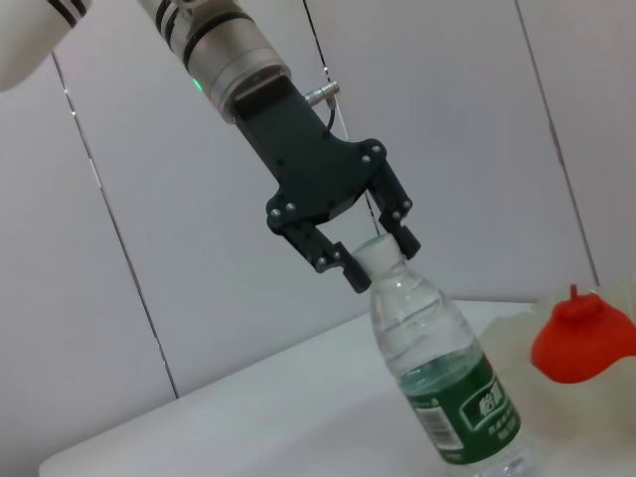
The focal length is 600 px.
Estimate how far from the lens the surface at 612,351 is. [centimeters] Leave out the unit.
45.5
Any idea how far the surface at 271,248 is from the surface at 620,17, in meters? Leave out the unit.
0.564
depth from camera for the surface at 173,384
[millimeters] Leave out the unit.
875
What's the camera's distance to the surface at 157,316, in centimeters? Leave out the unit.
86.9
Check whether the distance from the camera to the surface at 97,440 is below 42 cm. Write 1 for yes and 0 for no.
0
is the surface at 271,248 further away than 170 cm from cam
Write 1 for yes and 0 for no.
0
